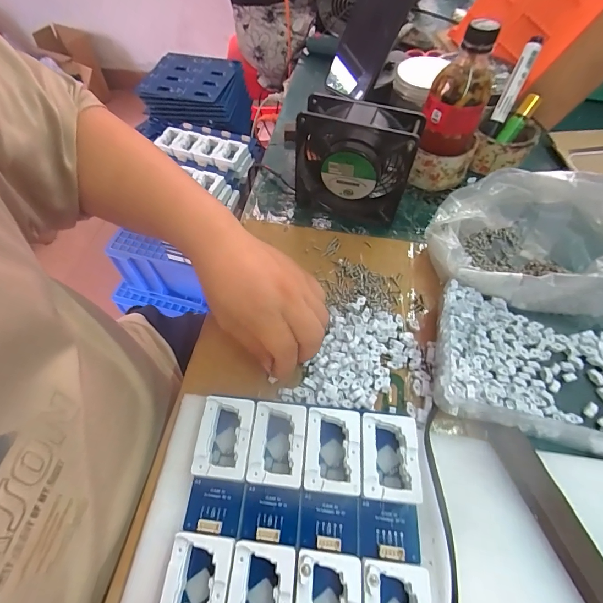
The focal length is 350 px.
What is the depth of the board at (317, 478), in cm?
25.8
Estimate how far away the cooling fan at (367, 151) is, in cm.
38.9
